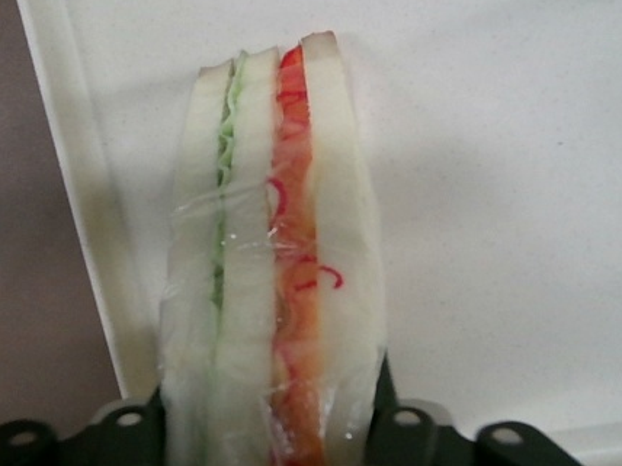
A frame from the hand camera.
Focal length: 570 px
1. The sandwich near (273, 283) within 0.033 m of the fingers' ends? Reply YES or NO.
NO
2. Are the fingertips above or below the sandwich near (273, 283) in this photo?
below
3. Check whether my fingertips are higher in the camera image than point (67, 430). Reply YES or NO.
YES
